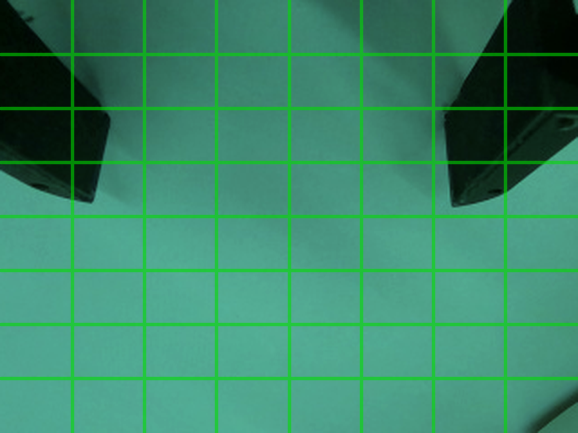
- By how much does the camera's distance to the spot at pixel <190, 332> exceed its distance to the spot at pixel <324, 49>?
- Depth difference is 0.043m.
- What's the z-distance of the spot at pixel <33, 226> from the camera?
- 0.111m or so.
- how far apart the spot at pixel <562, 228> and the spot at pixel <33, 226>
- Straight line: 0.150m.
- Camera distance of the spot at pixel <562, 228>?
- The spot at pixel <562, 228> sits about 0.110m away.
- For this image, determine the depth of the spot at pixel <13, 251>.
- Depth: 0.123m.
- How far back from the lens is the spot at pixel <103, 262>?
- The spot at pixel <103, 262> sits about 0.123m away.
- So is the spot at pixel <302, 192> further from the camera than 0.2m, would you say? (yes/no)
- No
